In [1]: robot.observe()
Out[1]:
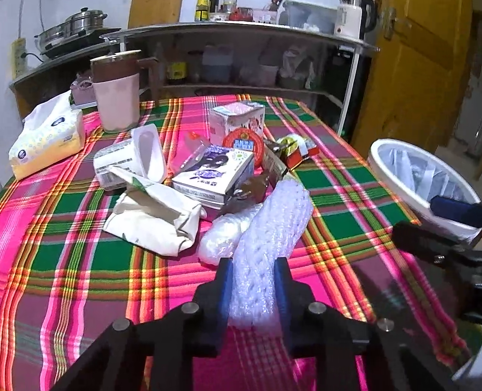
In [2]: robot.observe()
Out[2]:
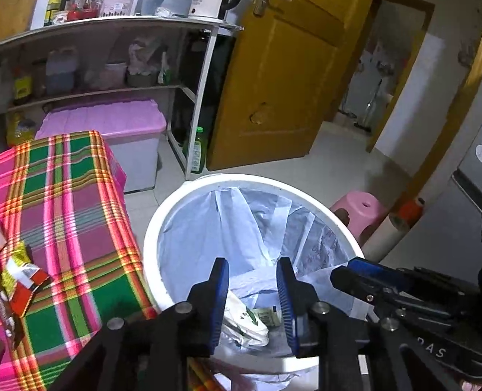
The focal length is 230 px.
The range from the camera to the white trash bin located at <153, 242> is eight inches.
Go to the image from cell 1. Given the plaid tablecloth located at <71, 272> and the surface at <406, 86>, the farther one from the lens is the surface at <406, 86>.
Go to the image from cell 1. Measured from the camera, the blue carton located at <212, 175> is eight inches away.
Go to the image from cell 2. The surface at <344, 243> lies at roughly eleven inches from the camera.
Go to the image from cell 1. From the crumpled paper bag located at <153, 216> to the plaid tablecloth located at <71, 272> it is four inches.
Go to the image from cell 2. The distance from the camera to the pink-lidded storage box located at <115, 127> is twenty-eight inches.
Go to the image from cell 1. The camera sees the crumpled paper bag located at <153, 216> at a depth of seven inches.
